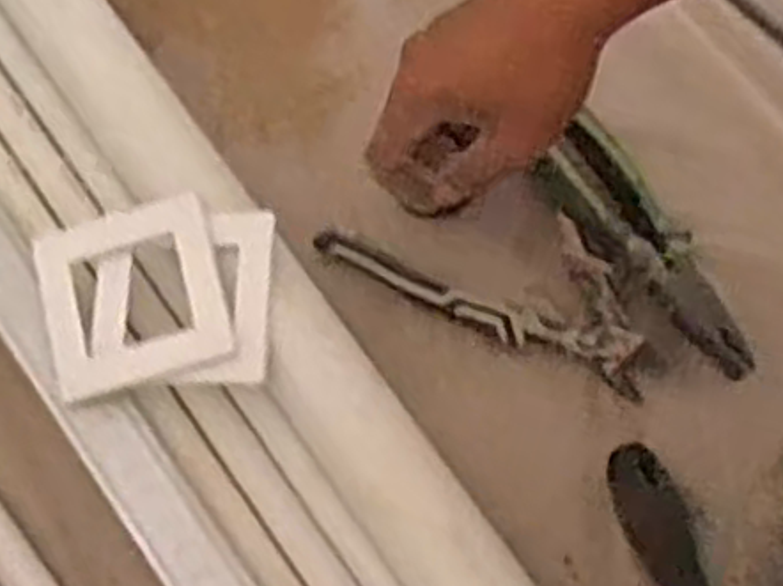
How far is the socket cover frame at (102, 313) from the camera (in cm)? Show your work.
Opposite edges: (44, 322), (220, 277)
True size: about 8.7 cm
Size in the image = sqrt((220 - 44)^2 + (322 - 277)^2) = 182 px
Focal length: about 1140 px
Distance = focal length * true size / size in the image = 1140 * 8.7 / 182 = 54.5 cm
